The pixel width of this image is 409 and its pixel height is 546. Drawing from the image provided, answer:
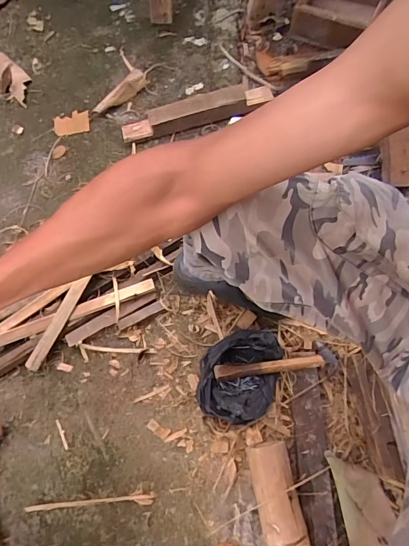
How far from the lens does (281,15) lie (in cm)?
127.1

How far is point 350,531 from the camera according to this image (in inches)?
28.11

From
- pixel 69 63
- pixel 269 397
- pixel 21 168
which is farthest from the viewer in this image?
pixel 69 63

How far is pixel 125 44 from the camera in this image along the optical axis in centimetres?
116.6

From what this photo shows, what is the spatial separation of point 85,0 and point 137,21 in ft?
0.663

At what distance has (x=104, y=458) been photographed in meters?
0.777

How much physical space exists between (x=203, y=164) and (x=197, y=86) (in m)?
0.918

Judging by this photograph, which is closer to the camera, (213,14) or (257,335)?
(257,335)

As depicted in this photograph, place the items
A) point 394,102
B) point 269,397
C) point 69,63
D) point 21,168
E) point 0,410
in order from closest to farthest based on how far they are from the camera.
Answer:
point 394,102 → point 269,397 → point 0,410 → point 21,168 → point 69,63

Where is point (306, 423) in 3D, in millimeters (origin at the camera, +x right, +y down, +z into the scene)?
(201, 298, 765)

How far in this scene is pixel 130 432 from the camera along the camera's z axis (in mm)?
788

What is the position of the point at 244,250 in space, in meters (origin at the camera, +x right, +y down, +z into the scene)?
(0.040, -0.023, 0.394)

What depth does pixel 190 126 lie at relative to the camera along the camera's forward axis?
103.1 centimetres

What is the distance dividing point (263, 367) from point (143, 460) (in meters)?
0.302

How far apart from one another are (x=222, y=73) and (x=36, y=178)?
60.6 centimetres

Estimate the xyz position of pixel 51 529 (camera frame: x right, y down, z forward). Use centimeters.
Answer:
(-29.3, 49.0, 74.0)

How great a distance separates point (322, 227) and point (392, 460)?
560 millimetres

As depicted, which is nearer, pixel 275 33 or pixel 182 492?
pixel 182 492

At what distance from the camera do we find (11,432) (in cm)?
80.6

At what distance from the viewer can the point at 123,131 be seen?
1031 mm

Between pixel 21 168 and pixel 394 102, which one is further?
pixel 21 168

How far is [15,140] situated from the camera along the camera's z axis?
1061mm

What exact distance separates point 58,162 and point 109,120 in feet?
0.603
